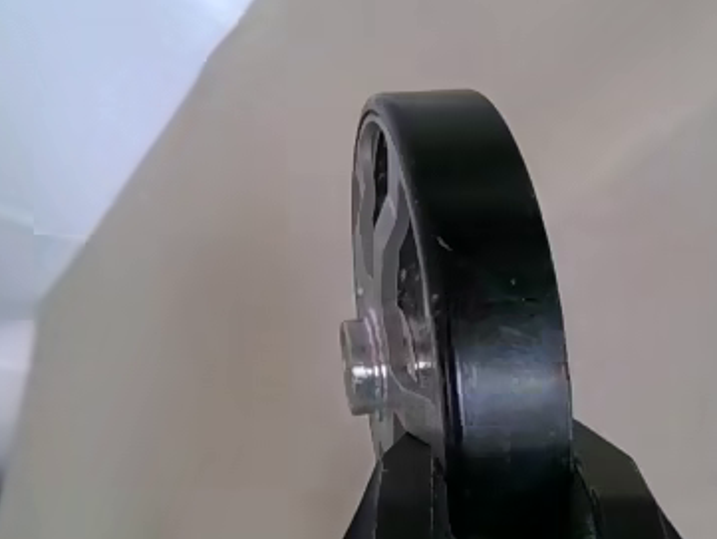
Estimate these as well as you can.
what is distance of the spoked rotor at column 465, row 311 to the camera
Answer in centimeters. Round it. 8
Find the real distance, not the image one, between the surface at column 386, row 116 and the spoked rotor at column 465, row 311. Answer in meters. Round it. 0.03
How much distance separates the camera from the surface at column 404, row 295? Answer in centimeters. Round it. 11
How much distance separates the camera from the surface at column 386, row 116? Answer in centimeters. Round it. 10
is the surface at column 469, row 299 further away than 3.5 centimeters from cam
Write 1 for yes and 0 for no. 1
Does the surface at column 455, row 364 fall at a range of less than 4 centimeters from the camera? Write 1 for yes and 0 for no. 0
